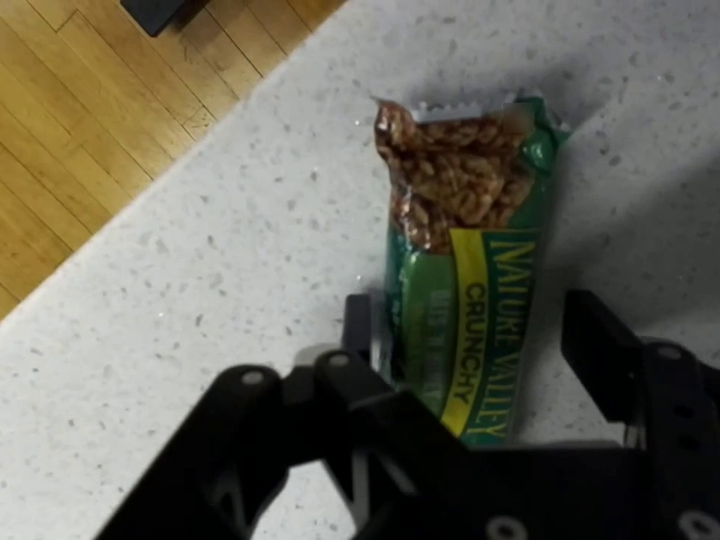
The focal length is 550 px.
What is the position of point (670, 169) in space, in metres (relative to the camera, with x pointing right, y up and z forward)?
(0.087, 0.028, 0.151)

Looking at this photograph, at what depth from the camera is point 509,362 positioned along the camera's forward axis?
14.9cm

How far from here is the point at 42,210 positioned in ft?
3.59

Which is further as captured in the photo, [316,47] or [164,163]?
[164,163]

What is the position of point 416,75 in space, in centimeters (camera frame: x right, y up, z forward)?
(1.5, 5.2, 14.7)

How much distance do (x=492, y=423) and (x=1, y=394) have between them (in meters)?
0.16

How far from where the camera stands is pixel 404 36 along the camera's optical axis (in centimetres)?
14.3

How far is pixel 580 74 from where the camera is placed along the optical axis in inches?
5.67

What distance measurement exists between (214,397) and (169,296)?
0.07 m

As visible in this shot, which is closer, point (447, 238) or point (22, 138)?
point (447, 238)

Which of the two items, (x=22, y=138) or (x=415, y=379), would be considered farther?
(x=22, y=138)

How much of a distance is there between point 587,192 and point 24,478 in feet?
0.71

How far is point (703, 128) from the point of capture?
0.15 meters

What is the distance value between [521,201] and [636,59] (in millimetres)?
51

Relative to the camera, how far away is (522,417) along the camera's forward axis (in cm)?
18.2

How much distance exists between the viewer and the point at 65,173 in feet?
3.50

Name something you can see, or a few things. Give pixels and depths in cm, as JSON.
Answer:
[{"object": "green packet", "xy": [462, 300], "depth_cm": 14.2}]

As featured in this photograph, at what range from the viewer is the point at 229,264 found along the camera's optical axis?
0.554 feet
